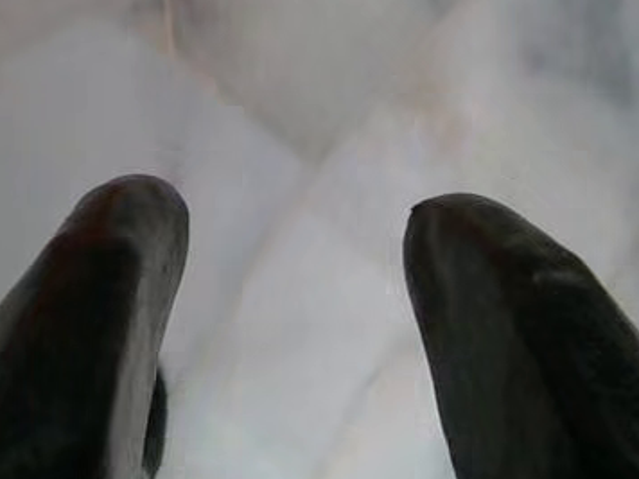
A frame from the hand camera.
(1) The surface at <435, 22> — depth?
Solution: Approximately 697 mm.
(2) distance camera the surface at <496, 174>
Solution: Roughly 703 mm from the viewpoint.
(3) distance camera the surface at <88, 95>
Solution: I'd say 642 mm.
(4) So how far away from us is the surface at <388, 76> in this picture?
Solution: About 688 mm from the camera.
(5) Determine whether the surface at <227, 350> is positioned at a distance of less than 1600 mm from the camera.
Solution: Yes
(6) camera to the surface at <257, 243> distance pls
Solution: About 665 mm.
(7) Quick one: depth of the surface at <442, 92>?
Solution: About 696 mm.
